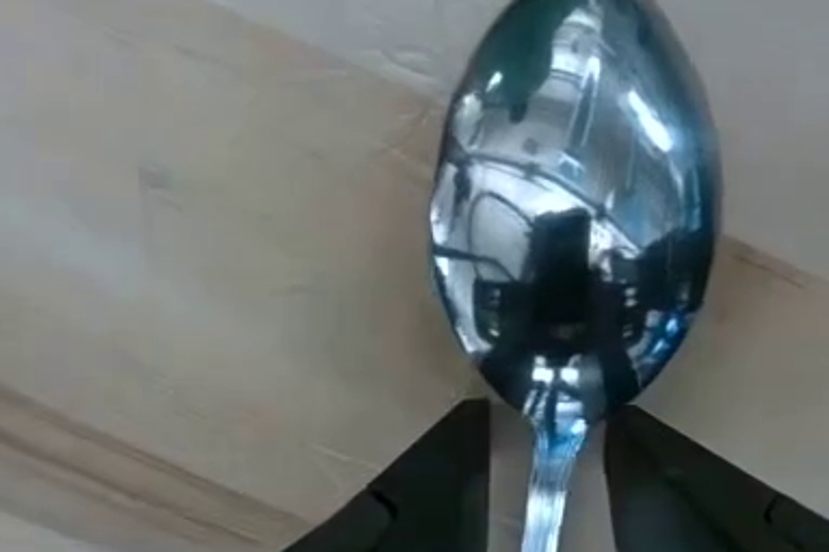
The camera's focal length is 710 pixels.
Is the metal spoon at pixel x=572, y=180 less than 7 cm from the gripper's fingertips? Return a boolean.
true
